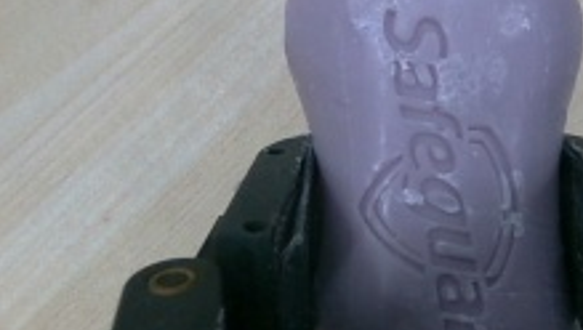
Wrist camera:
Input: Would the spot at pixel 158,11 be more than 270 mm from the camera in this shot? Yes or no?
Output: No
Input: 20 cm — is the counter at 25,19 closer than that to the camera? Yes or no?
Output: Yes
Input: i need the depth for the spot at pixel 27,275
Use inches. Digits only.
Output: 6.8
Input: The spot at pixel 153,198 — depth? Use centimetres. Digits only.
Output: 16.7
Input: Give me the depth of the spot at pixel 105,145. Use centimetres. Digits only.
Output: 16.9
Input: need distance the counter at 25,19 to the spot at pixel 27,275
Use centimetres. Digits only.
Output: 7.0
